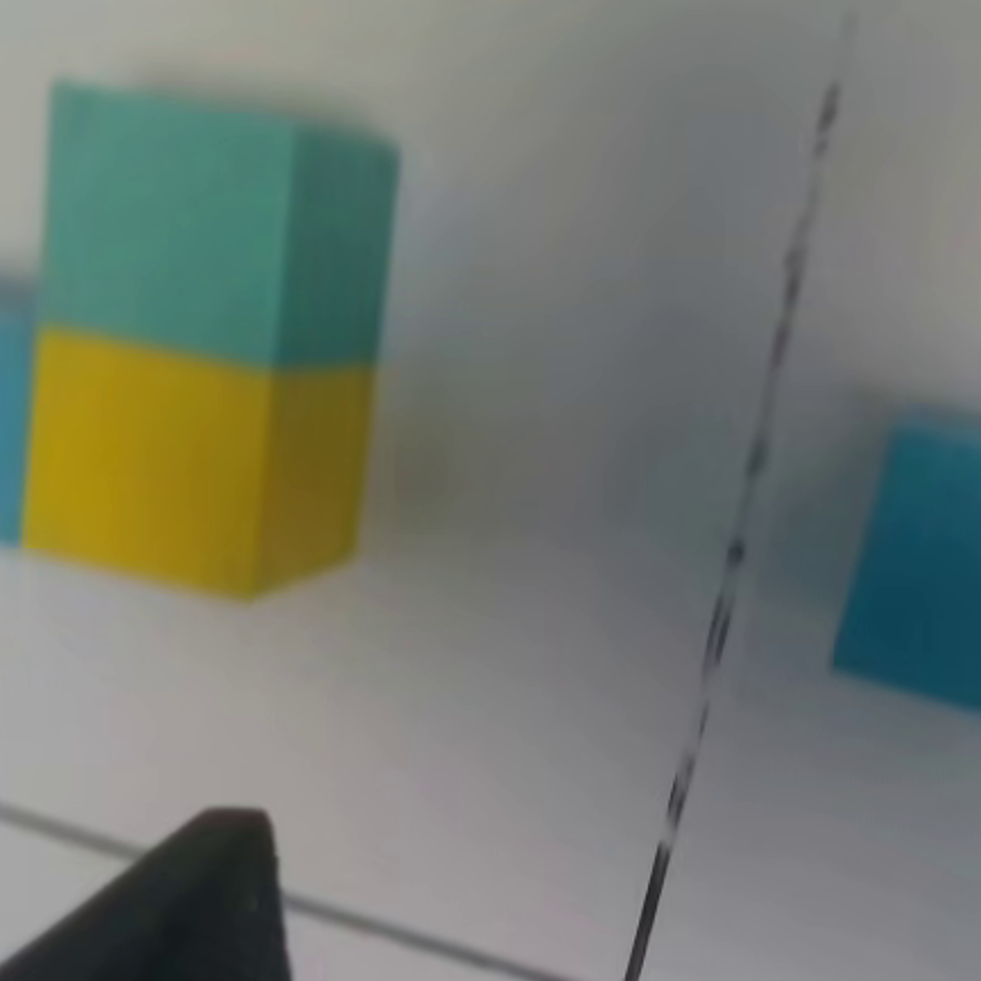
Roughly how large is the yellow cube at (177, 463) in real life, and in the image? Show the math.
Real span ≈ 5.5 cm
Edges: (32, 445), (362, 488)
Apparent span = √((362 − 32)² + (488 − 445)²) = 333 px
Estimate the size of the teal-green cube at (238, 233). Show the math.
Real span ≈ 5.4 cm
Edges: (47, 209), (389, 253)
Apparent span = √((389 − 47)² + (253 − 209)²) = 345 px
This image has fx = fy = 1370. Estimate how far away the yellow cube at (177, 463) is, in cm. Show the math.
Depth = focal length × real span / apparent span = 1370 × 5.5 / 333 = 22.6 cm
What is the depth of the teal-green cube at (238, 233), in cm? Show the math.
Depth = focal length × real span / apparent span = 1370 × 5.4 / 345 = 21.4 cm
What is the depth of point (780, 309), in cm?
24.3
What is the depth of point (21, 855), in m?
0.29
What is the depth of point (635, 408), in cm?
25.3
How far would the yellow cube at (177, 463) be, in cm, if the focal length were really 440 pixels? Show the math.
Depth = focal length × real span / apparent span = 440 × 5.5 / 333 = 7.3 cm
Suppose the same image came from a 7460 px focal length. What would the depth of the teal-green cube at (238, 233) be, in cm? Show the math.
Depth = focal length × real span / apparent span = 7460 × 5.4 / 345 = 116.8 cm
